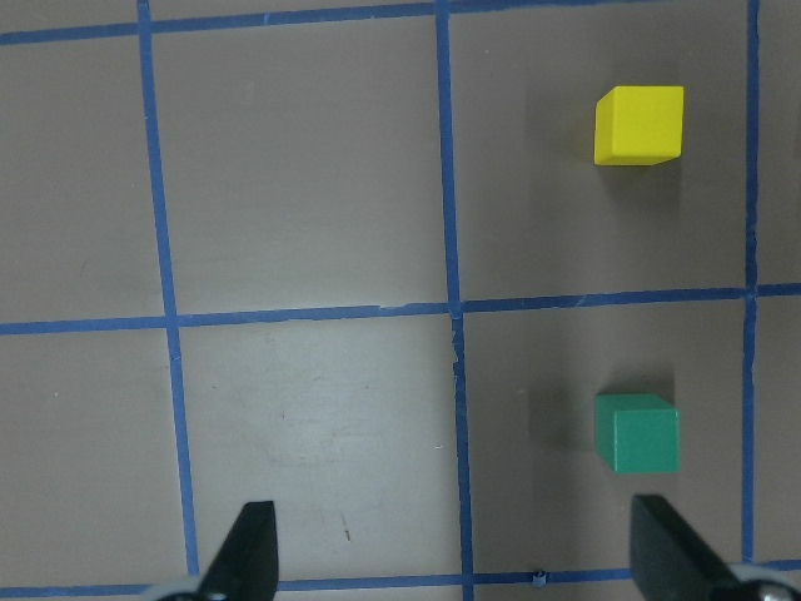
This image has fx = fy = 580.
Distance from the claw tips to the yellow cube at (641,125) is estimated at 0.35 m.
